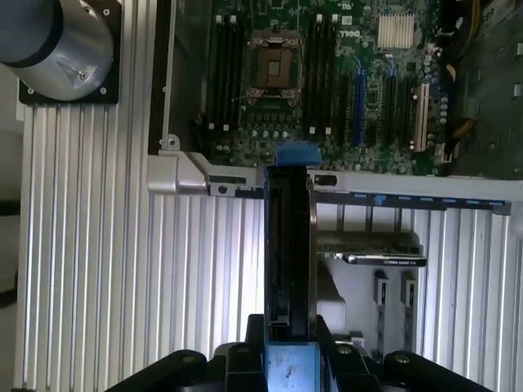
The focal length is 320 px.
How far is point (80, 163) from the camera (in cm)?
49.5
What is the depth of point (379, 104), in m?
0.430
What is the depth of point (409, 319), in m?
0.431
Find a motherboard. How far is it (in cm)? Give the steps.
Pixel: (340, 75)
Edge pixels: (208, 76), (443, 88)
Apparent size = √((443 − 208)² + (88 − 76)²) = 235 px
Actual size ≈ 31.6 cm
Depth = focal length × actual size ÷ apparent size = 320 × 31.6 ÷ 235 = 43.0 cm
